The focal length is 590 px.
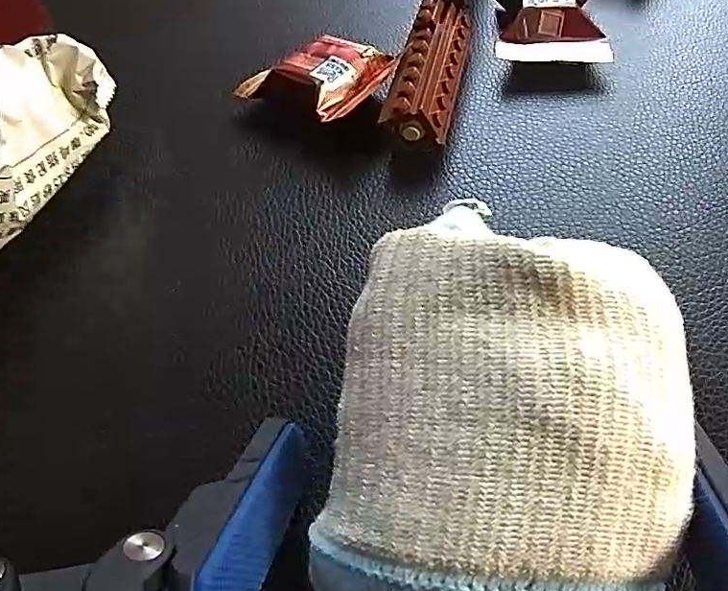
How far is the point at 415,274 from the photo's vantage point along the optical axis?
0.101 metres

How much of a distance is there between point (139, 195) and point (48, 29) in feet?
0.596

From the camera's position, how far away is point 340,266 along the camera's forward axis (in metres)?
0.161

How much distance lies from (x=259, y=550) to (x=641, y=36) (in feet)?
0.701

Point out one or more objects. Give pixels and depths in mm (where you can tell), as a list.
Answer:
- black table (671,269)
- brown brick-built stick (436,48): 178 mm

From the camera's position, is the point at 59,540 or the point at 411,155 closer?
the point at 59,540

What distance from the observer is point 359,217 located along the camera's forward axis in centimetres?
17.0

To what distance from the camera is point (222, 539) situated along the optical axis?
0.084 metres

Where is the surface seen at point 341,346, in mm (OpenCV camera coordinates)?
(-6, 13, 148)

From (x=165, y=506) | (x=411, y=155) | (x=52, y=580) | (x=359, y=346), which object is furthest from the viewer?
(x=411, y=155)

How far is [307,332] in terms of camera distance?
15.2 centimetres

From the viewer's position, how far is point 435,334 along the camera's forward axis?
95 millimetres

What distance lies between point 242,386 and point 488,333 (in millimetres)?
78

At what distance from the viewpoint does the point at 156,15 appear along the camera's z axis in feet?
0.924

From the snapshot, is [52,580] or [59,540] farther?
[59,540]

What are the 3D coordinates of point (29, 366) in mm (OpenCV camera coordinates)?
(-109, 23, 168)

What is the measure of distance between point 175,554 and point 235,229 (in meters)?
0.114

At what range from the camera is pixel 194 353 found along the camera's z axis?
0.513 ft
